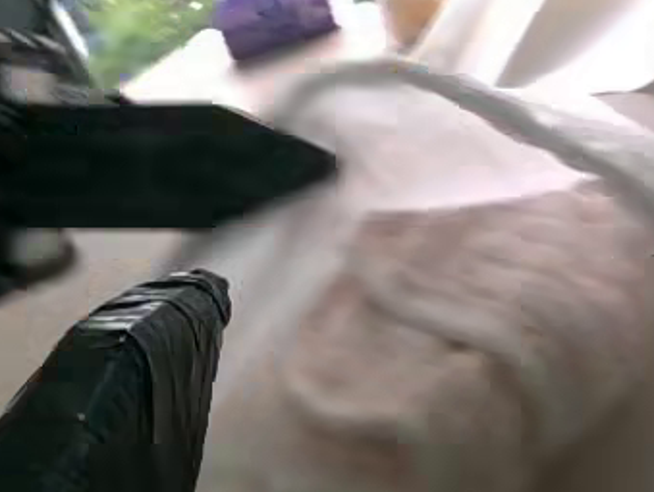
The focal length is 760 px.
Q: How far away does the point at (479, 49) sit from the point where this was shot?
(1) 12.3 cm (2) 80.2 cm (3) 42.9 cm (4) 23.0 cm
A: (3) 42.9 cm
Q: Tell me the distance from the viewpoint to the point at (22, 246).
(1) 27.8 cm (2) 17.5 cm
A: (2) 17.5 cm
Q: Could you estimate how far the point at (137, 440) is from the camera?
(1) 11.2 cm (2) 7.0 cm (3) 4.4 cm (4) 2.8 cm
A: (2) 7.0 cm
Q: Can you tell how far the point at (315, 8) is from the camera?
(1) 68.3 cm (2) 38.8 cm
A: (1) 68.3 cm
Q: Along the viewing direction, how far away is the point at (143, 479)?
(1) 19.7 cm (2) 4.3 cm (3) 7.1 cm (4) 11.9 cm
A: (3) 7.1 cm
